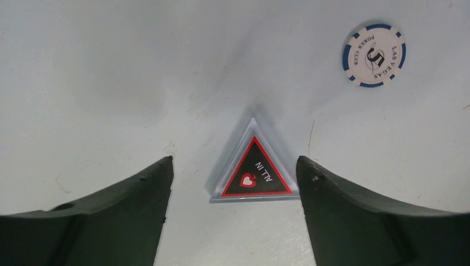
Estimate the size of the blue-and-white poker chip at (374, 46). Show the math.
Actual size ≈ 4.0 cm
Edges: (374, 24), (374, 87)
Size in the image = 87 − 24 = 63 px
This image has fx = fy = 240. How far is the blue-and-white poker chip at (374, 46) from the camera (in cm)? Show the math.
Depth = focal length × actual size ÷ size in the image = 240 × 4.0 ÷ 63 = 15.2 cm
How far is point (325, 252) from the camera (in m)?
0.099
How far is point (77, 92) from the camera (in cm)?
16.6
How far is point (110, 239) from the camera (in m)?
0.073
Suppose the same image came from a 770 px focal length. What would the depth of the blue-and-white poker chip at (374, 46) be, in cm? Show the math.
Depth = focal length × actual size ÷ size in the image = 770 × 4.0 ÷ 63 = 48.9 cm
